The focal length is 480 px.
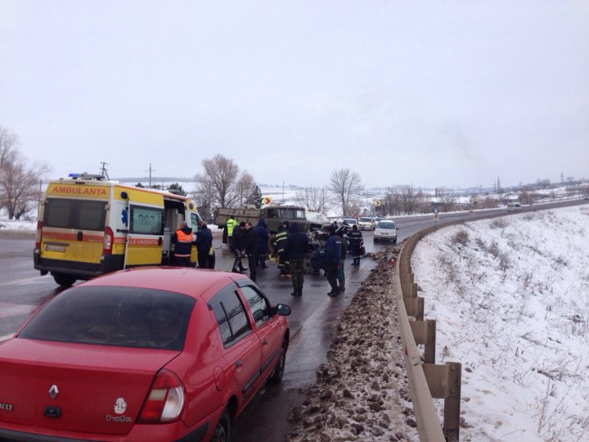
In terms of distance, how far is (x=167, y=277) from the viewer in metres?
4.05

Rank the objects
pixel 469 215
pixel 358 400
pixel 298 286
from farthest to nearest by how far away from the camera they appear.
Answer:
pixel 469 215 > pixel 298 286 > pixel 358 400

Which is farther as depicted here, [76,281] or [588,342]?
[588,342]

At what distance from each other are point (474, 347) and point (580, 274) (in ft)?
94.0

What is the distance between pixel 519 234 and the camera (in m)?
50.0

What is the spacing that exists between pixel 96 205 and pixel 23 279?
364cm

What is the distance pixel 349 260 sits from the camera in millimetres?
21344

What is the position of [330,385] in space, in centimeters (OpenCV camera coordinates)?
(42, 191, 552)

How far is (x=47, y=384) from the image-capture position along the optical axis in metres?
2.82

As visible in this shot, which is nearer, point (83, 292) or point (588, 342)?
point (83, 292)

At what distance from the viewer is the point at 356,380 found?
559 cm

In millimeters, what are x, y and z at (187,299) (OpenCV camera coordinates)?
(-803, 594, 3578)

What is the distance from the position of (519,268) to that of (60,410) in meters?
32.1

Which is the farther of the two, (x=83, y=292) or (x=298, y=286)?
(x=298, y=286)

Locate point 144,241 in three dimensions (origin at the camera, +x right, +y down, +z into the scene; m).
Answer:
(-3.50, 0.49, 11.10)

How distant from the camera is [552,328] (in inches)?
624

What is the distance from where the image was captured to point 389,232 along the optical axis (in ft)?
105

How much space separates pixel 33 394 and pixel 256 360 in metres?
1.95

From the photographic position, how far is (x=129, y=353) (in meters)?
3.07

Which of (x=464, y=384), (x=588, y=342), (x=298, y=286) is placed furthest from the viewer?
(x=588, y=342)

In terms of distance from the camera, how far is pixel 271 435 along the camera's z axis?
4.25 meters

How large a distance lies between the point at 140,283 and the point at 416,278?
40.7 feet

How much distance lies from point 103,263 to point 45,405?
24.7ft
